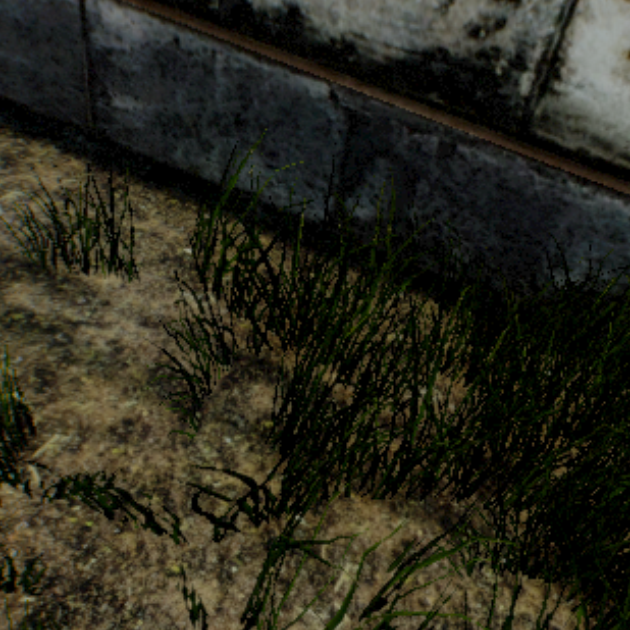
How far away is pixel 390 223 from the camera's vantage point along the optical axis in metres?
2.60

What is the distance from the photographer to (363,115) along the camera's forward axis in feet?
8.62

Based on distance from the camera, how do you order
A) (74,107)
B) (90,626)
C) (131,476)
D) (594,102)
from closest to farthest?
(90,626), (131,476), (594,102), (74,107)

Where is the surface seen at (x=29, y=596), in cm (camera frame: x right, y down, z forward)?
(-73, 74, 176)

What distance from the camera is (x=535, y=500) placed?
1992mm

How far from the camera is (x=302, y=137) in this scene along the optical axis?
2798mm

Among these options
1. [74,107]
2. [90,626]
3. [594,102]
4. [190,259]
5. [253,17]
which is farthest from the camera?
[74,107]

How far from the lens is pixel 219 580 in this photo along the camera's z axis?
6.08ft

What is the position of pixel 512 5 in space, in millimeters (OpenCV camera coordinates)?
(684, -1044, 2217)

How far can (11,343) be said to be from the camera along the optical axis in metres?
2.43

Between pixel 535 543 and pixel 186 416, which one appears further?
pixel 186 416

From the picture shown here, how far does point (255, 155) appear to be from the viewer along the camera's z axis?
9.67 ft

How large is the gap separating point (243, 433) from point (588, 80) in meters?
1.71

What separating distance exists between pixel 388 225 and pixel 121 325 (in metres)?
1.09

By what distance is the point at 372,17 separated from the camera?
8.04 feet

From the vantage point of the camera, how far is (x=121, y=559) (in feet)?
6.13

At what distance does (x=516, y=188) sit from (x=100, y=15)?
1.83 metres

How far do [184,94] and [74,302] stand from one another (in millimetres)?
1002

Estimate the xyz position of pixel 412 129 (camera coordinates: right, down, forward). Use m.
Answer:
(0.40, -0.71, 2.57)

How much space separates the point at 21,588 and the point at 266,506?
2.14 ft

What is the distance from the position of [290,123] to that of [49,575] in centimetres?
188

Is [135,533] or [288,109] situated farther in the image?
[288,109]

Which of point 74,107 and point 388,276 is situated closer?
point 388,276
